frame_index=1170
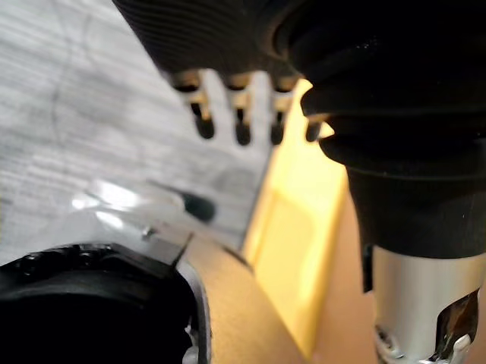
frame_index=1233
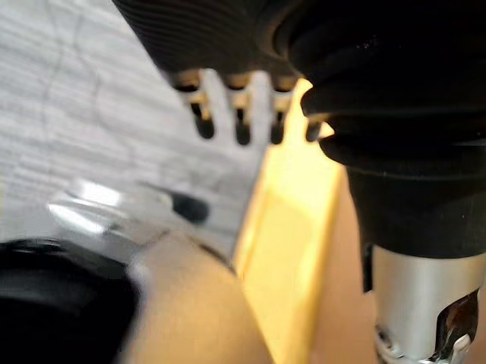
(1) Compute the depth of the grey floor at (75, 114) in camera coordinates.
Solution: Somewhere near 0.498 m.
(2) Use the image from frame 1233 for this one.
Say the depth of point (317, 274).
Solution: About 0.457 m.
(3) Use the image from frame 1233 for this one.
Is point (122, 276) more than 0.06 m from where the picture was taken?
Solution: yes
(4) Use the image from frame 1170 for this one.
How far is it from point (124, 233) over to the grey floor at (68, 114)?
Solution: Close to 0.532 m.
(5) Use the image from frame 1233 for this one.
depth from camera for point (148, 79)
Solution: The camera is 0.548 m from point (148, 79).
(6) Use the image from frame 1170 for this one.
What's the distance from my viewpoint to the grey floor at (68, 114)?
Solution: Depth: 0.495 m.
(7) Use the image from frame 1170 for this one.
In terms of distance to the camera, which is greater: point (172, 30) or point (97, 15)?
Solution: The more distant is point (97, 15).
